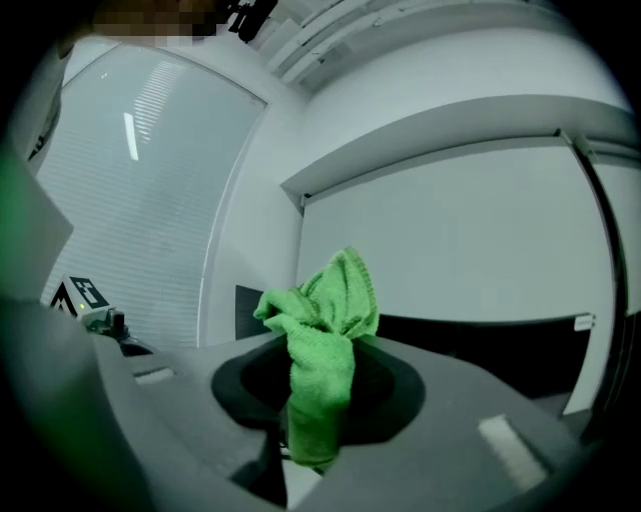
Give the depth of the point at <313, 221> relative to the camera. The depth is 0.778 metres.
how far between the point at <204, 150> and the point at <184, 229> Best guess: 0.397 metres.
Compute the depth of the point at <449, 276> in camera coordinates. Looks like 0.354 metres.
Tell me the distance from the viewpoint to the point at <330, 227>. About 0.695 metres.
